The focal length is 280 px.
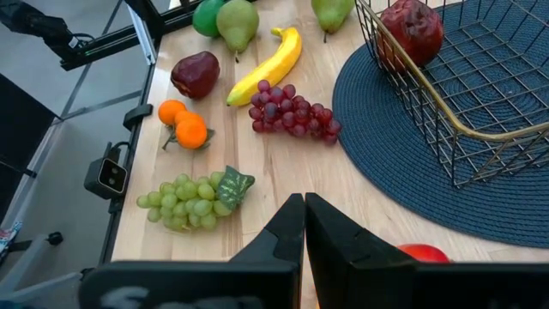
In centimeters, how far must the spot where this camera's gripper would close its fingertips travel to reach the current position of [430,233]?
22.1

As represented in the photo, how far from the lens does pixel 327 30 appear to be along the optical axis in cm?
47.9

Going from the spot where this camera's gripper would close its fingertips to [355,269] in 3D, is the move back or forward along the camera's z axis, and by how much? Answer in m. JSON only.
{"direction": "back", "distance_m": 0.054}

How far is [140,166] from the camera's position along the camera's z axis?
0.441 m

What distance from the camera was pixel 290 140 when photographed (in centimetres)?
38.3

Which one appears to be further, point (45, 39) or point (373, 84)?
point (45, 39)

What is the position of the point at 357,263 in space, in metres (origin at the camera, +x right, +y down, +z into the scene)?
(0.017, 0.022, 0.057)

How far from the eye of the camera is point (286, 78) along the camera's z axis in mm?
454

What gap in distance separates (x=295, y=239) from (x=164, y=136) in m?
0.444

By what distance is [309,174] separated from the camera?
1.130 ft

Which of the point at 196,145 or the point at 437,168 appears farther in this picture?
the point at 196,145

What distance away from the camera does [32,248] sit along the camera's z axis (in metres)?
1.512

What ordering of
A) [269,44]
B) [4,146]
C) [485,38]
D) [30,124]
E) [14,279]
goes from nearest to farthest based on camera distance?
1. [485,38]
2. [269,44]
3. [14,279]
4. [4,146]
5. [30,124]

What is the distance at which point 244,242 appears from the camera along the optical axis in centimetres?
31.9

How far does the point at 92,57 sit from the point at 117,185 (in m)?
0.487

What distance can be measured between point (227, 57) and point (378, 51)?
11.70 inches

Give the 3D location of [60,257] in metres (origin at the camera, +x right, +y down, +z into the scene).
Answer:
(-1.138, 0.532, 1.450)

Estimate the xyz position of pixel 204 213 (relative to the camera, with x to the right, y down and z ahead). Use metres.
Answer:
(-0.079, 0.063, 0.308)

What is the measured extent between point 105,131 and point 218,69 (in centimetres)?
185.3

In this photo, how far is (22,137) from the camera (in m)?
1.917

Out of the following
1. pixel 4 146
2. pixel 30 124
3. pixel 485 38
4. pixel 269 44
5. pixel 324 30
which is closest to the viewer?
pixel 485 38

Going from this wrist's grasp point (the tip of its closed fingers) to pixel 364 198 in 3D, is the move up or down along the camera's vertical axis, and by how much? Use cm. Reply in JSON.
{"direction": "down", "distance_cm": 2.9}

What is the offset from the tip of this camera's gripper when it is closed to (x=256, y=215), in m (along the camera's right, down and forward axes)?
(-0.033, 0.052, 0.225)

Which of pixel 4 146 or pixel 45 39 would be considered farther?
pixel 4 146

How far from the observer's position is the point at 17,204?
1771 mm

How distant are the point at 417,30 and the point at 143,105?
1.547 ft

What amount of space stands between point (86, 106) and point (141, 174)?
226.9 cm
